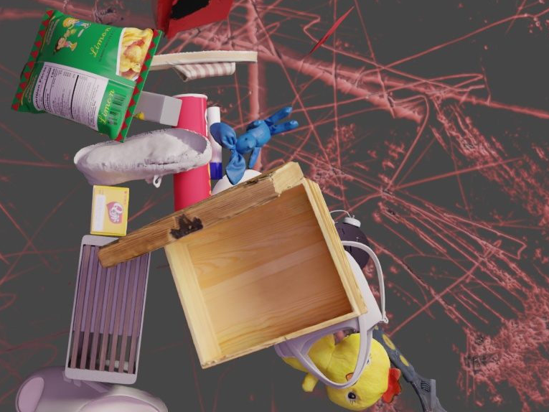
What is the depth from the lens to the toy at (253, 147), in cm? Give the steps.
Opposite edges: (212, 137), (292, 108)
Physical size parallel to the image plane ~ 15.5 cm
Size in the image = sqrt((292 - 212)**2 + (137 - 108)**2) = 85 px
Focal length ~ 660 px
Depth = focal length * physical size / size in the image = 660 * 15.5 / 85 = 120.4 cm
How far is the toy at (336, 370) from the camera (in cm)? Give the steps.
Opposite edges: (284, 362), (391, 362)
Physical size parallel to the image plane ~ 18.6 cm
Size in the image = 391 - 284 = 107 px
Depth = focal length * physical size / size in the image = 660 * 18.6 / 107 = 114.7 cm
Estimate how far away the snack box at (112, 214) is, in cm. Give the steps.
Opposite edges: (109, 186), (109, 236)
Physical size parallel to the image plane ~ 8.8 cm
Size in the image = 236 - 186 = 50 px
Depth = focal length * physical size / size in the image = 660 * 8.8 / 50 = 116.2 cm
